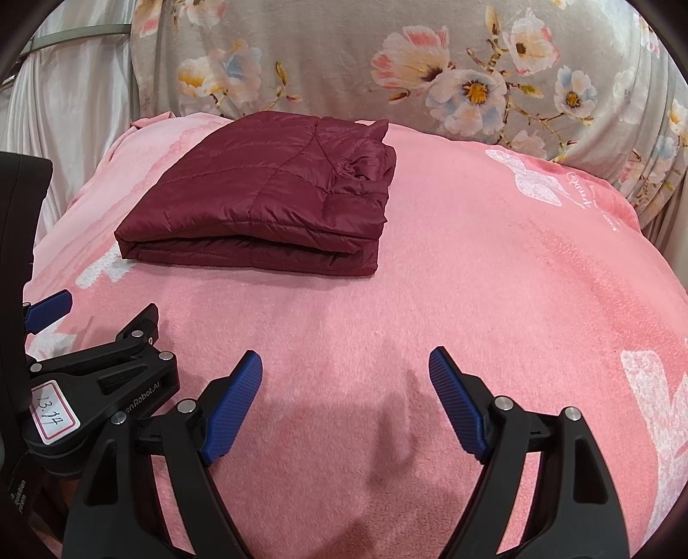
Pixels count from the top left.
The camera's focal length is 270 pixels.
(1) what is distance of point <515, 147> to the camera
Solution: Point <515, 147> is at a depth of 55.6 cm.
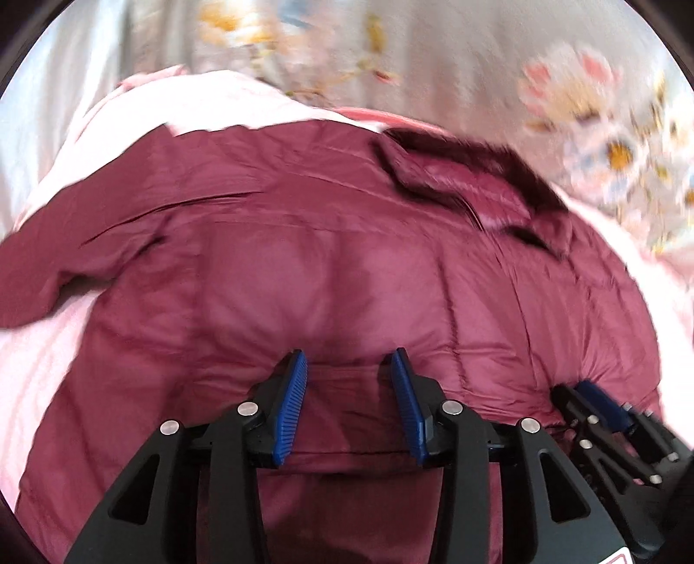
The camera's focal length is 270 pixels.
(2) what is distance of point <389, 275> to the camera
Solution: Point <389, 275> is at a depth of 13.6 cm.
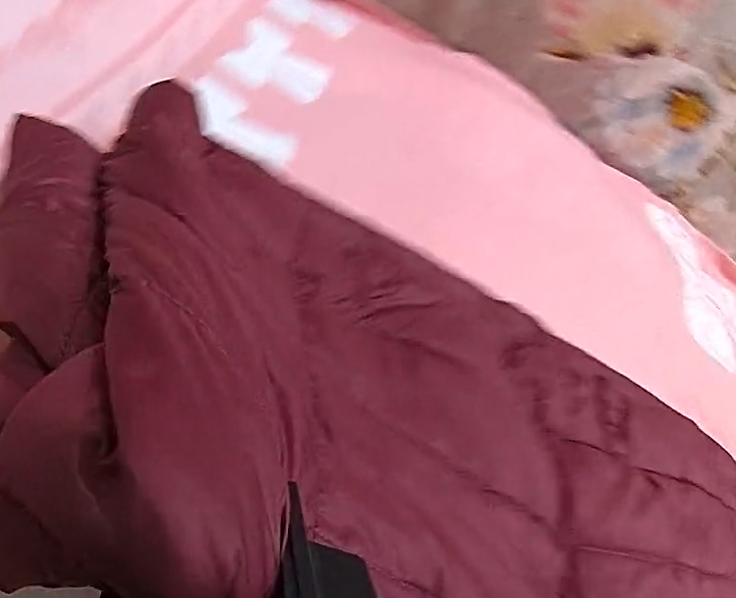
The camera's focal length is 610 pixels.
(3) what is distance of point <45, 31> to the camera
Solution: Point <45, 31> is at a depth of 35.8 cm.
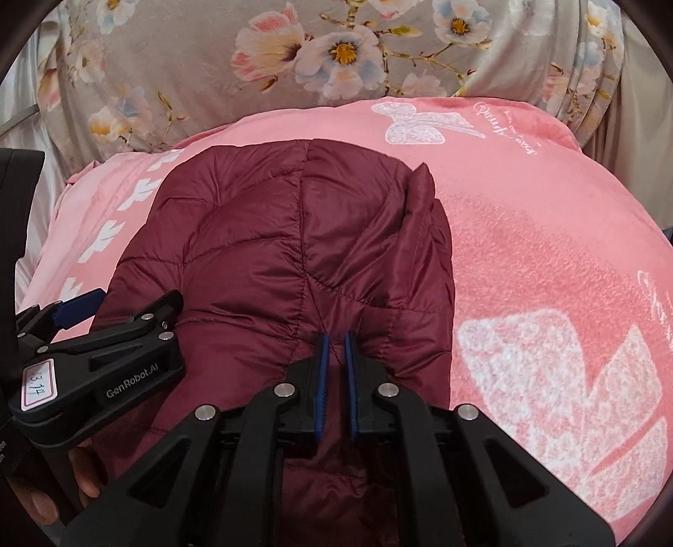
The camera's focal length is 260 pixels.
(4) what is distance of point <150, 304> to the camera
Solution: Point <150, 304> is at a depth of 11.6 cm.
